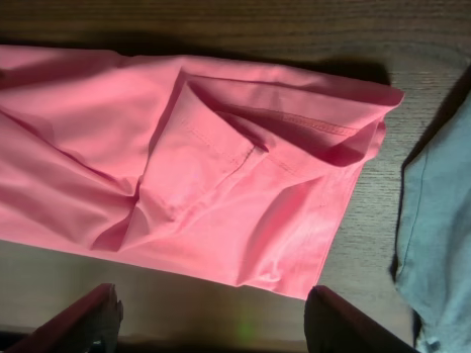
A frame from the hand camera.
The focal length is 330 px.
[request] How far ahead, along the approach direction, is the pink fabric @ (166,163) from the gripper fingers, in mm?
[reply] 118
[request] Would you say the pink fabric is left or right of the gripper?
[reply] left
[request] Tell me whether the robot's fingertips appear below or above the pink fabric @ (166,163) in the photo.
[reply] below
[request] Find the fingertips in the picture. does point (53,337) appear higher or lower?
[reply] lower
